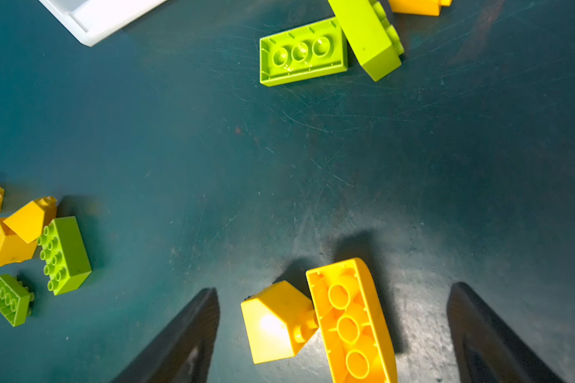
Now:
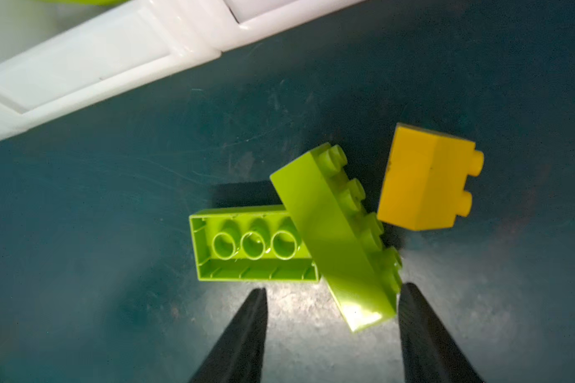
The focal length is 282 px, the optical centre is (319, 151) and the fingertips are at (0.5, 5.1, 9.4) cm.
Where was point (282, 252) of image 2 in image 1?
[319, 52]
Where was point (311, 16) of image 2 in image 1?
out of view
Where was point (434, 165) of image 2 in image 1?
out of view
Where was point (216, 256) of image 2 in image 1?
[274, 65]
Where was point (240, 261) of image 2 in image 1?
[289, 66]
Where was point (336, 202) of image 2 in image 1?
out of view
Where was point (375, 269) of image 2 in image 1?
[382, 25]
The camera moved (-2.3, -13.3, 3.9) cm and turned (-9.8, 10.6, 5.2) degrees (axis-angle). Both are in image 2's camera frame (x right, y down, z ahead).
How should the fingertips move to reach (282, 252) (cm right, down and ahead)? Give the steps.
Match in image 1: (319, 52)
Lens distortion: small
Without the rotation = (319, 52) rotated by (9.8, -10.6, -5.2) degrees = (252, -6)
Parallax in y = -6 − 252 = -258 px
Pixels from centre = -6 − 151 = -157 px
Depth = (focal length × move down − pixels from centre × move ahead) / parallax = (282 × (-13.3) − (-157) × 3.9) / (-258) = (-3750.6 − (-612.3)) / (-258) = -3138.3 / (-258) = 12.2 cm
Right of the camera ≈ -1.6 cm
Down from the camera ≈ 4.1 cm
From the fingertips = (right, down, depth) − fingertips = (-1.6, 4.1, 12.2) − (0.5, 5.1, 9.4) = (-2.1, -1.0, 2.8) cm
If I closed now, would that point be between the fingertips? no
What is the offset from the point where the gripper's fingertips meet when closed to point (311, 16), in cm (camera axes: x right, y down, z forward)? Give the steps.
Match in image 1: out of view, so can't triangulate
Estimated depth ≈ 10.9 cm
Right of the camera ≈ -0.3 cm
Down from the camera ≈ -4.8 cm
From the fingertips = (right, down, depth) − fingertips = (-0.3, -4.8, 10.9) − (0.5, 5.1, 9.4) = (-0.8, -9.9, 1.5) cm
If I closed now, would that point be between the fingertips? no
